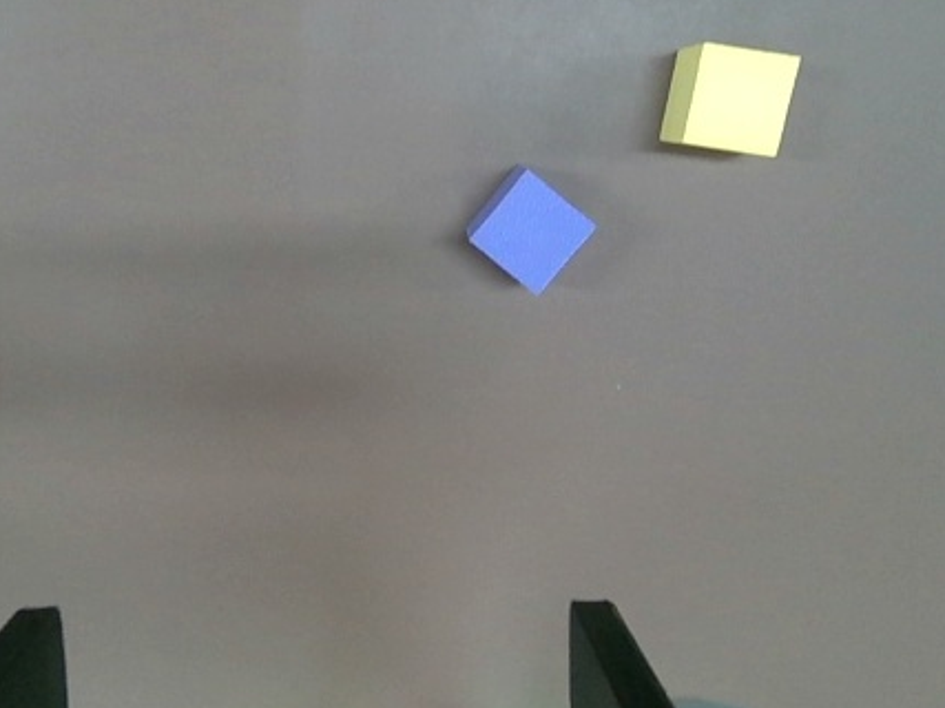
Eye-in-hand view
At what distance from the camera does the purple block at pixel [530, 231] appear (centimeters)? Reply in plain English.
The depth of the purple block at pixel [530, 231] is 56.0 centimeters.

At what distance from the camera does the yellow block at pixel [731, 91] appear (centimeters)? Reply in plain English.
The depth of the yellow block at pixel [731, 91] is 53.1 centimeters.

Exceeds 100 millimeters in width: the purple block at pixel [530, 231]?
No

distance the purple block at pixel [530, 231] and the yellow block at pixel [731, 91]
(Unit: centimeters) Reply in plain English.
Measured in 3D, the distance from the purple block at pixel [530, 231] to the yellow block at pixel [731, 91] is 15.0 centimeters.

